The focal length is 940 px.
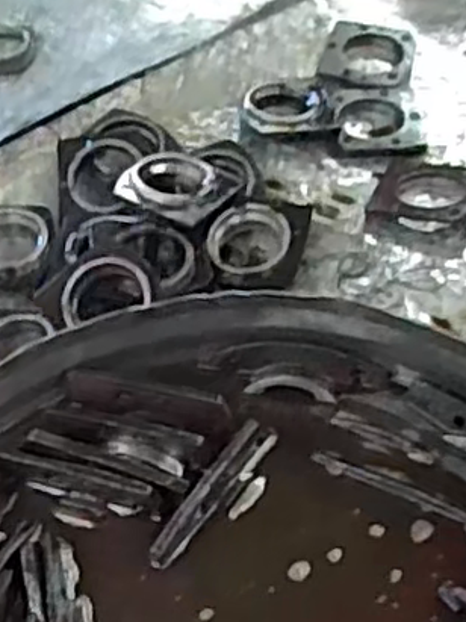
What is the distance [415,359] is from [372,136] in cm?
88.7

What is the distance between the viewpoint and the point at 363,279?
1.363m

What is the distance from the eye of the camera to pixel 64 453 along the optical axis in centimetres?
72.1

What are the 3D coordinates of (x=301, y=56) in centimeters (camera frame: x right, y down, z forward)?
(11.5, -42.6, 173.4)

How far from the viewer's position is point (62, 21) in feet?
6.389

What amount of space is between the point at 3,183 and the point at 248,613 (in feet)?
3.357

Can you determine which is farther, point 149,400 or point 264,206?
point 264,206

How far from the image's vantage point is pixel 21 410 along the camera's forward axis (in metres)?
0.780

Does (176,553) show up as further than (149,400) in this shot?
No

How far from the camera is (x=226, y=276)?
4.558 ft

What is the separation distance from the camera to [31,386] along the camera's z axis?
769mm

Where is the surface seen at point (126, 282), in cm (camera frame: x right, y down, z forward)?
(-14.7, -3.6, 131.6)

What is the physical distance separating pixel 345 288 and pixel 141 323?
0.611 meters

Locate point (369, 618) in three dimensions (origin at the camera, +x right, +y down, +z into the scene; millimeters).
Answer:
(99, 220, 655)

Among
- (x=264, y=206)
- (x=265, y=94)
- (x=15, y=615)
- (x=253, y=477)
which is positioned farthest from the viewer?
(x=265, y=94)

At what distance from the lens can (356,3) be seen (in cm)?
183.5

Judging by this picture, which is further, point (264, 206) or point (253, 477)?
point (264, 206)

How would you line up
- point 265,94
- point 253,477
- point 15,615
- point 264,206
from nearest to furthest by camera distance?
point 15,615 < point 253,477 < point 264,206 < point 265,94

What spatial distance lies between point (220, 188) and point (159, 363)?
66.6cm

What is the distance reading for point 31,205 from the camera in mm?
1487

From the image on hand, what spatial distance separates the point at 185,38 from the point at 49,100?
298 millimetres

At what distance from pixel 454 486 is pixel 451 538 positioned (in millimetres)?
51

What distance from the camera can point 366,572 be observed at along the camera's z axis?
673 mm
